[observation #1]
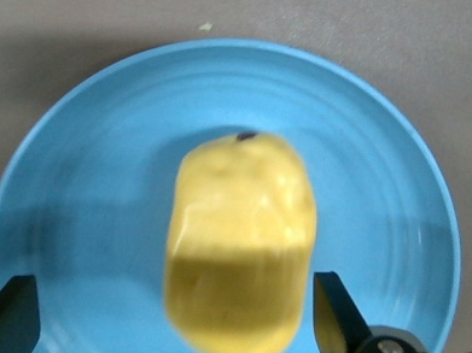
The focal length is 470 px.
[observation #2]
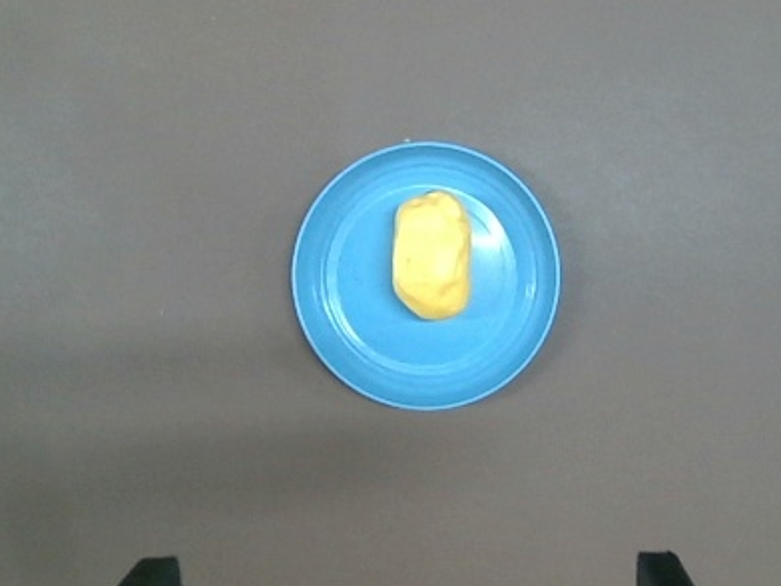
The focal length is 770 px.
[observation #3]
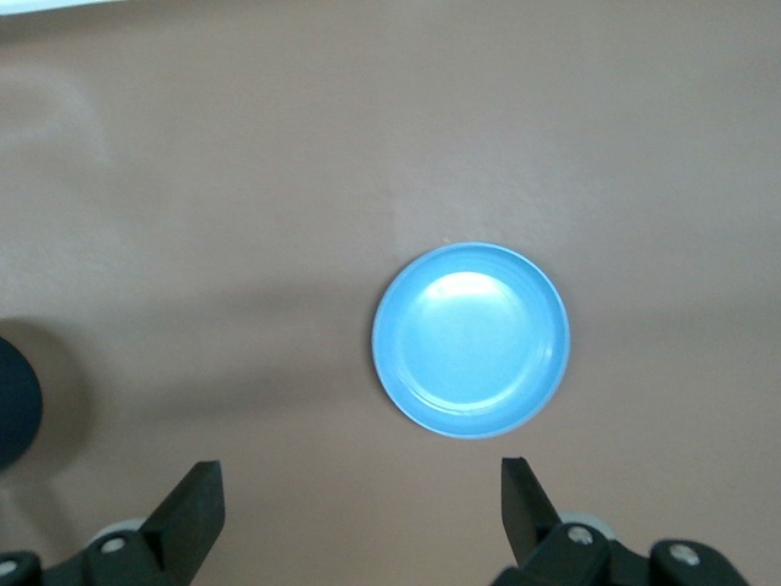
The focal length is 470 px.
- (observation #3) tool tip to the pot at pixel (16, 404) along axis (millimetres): 275
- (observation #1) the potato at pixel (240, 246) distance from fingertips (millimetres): 26
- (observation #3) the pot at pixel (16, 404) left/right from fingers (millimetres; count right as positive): -343
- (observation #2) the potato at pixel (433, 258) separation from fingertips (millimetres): 388
